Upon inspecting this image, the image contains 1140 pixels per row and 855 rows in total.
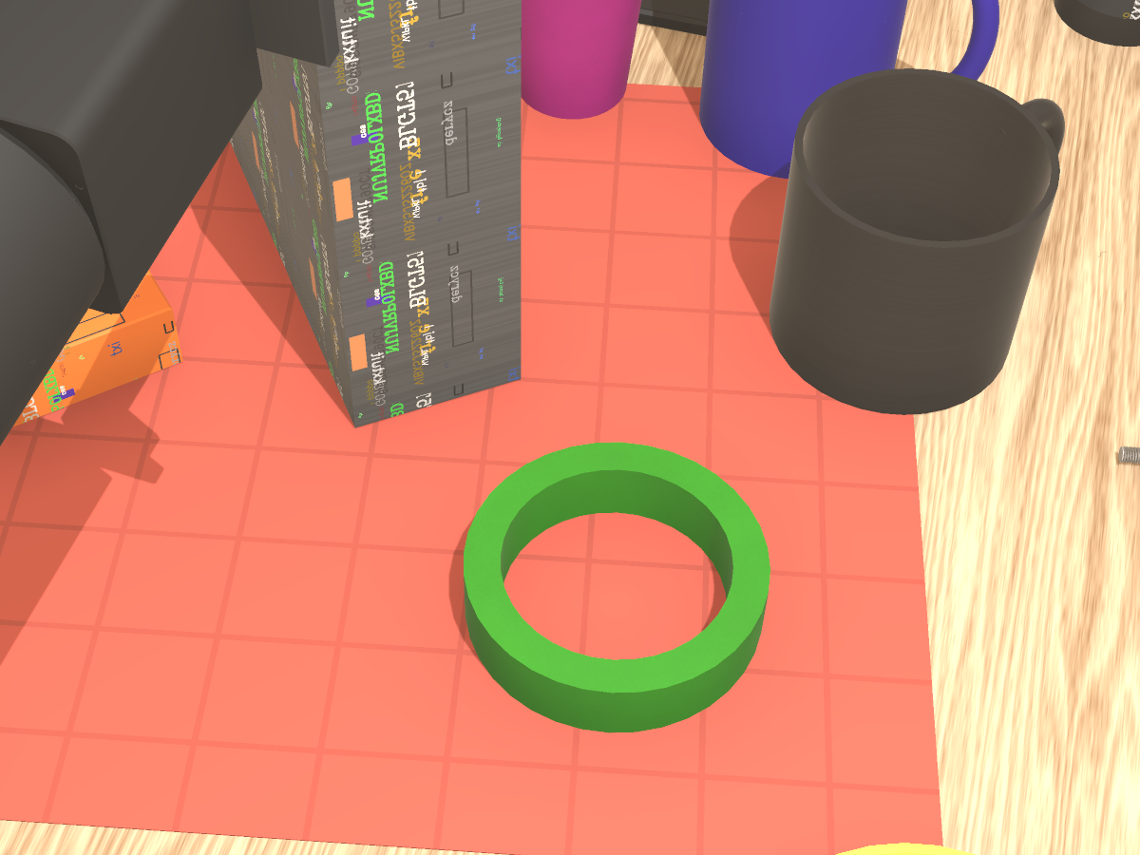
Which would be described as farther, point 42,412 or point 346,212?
point 42,412

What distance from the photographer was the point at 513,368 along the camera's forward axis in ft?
2.26

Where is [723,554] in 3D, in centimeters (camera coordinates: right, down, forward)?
(5.1, 4.2, 63.0)

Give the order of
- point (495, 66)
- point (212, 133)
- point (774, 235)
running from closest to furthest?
point (212, 133) → point (495, 66) → point (774, 235)

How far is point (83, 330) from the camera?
667 mm

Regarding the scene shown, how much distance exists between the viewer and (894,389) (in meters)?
0.68

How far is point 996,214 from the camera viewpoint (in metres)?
0.70

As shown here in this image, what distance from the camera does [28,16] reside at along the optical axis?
340 millimetres

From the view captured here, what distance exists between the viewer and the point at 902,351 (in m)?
0.66

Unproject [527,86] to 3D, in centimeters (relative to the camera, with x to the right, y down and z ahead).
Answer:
(-1.8, -14.2, 78.4)

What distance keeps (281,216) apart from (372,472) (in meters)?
0.11

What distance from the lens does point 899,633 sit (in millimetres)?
627

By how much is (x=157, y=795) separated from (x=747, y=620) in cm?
19.2

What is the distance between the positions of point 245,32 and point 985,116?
37.3cm

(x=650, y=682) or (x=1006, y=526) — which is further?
(x=1006, y=526)

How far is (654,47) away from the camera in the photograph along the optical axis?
820 mm

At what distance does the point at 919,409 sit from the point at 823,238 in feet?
0.27
